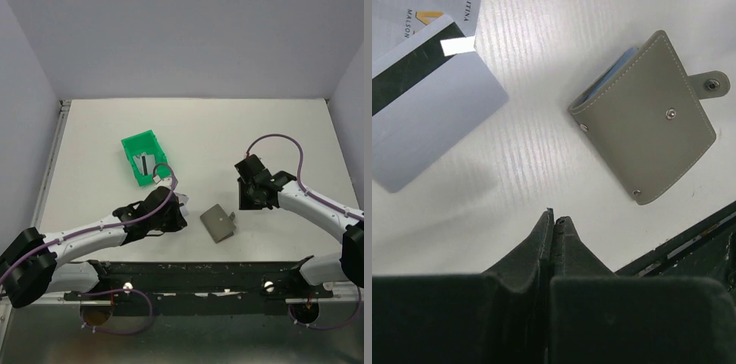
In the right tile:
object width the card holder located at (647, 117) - 4 inches.
